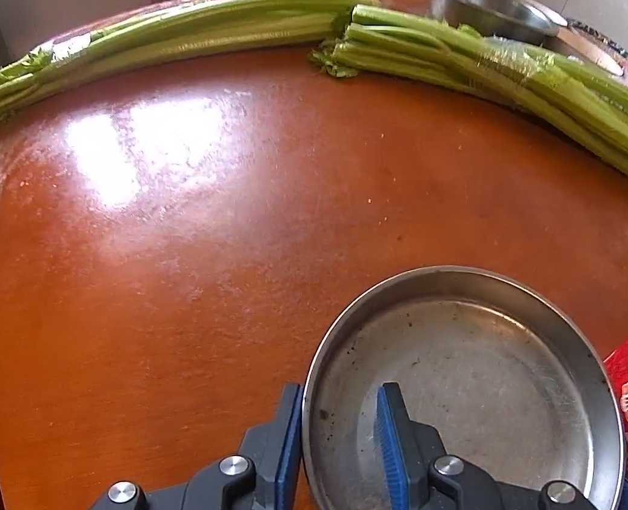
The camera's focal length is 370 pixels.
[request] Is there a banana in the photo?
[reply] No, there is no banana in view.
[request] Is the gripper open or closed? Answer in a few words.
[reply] The gripper is open.
[request] I'm wondering how far the celery at (519, 81) is from point (307, 116). (in cm) A rough figure will do.
[reply] I'd say 18 cm.
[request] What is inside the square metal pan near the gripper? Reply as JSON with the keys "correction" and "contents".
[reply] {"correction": "the metal pan is round, not square", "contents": "no food or other items, just some dark specks"}
